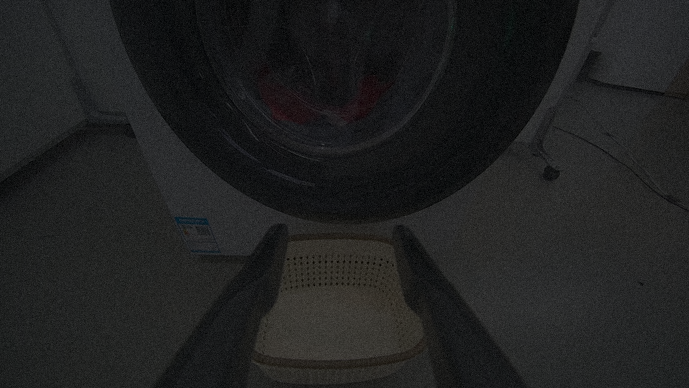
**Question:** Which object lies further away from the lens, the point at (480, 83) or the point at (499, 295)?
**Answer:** The point at (499, 295)

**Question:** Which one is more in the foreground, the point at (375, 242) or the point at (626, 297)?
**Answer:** The point at (375, 242)

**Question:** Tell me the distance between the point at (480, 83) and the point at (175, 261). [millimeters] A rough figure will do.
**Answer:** 700 mm

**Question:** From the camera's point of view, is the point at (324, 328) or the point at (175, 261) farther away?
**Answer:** The point at (175, 261)

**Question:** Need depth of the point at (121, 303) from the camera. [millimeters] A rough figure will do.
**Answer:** 521 mm

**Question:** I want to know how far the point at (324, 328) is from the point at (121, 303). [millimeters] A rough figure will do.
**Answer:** 421 mm

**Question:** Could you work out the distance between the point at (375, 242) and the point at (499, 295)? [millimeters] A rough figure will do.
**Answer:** 342 mm

